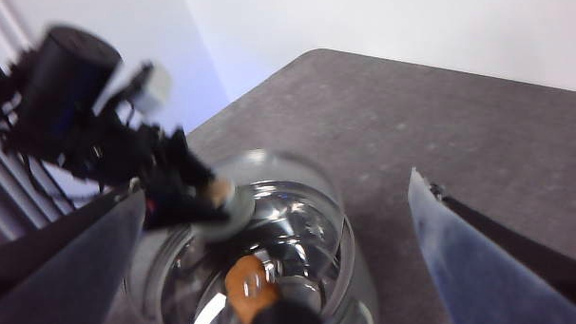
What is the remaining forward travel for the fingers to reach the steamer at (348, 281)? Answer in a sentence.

Moving straight along its axis, the tool tip reaches the level of the steamer at (348, 281) after 19.7 centimetres.

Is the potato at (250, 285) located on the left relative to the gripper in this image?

Yes.

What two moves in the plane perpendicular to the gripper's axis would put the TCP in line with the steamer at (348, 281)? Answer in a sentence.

To center the steamer at (348, 281) on the tool axis, the gripper moves 6.4 centimetres to the right and 22.2 centimetres down.

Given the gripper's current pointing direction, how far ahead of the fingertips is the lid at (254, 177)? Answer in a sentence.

Counting only the direction the gripper points, the lid at (254, 177) is ahead of the jaw tips by 35.4 centimetres.

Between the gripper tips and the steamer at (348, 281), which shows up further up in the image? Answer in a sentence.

In the image, the gripper tips appear further up.

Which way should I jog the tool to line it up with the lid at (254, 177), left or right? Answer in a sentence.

Relative to my fingers, the lid at (254, 177) is on my left.

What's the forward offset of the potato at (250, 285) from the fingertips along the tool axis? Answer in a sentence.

Along where the gripper points, the separation between its tips and the potato at (250, 285) is 25.4 centimetres.

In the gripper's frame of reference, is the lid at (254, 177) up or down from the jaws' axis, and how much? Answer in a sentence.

The gripper's vertical error to the lid at (254, 177), expressed in its own frame, is 20.3 centimetres down.

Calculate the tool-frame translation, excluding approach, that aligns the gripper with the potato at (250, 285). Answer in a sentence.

The alignment correction needed for the potato at (250, 285) in gripper coordinates is 3.1 centimetres to the left and 28.0 centimetres down.

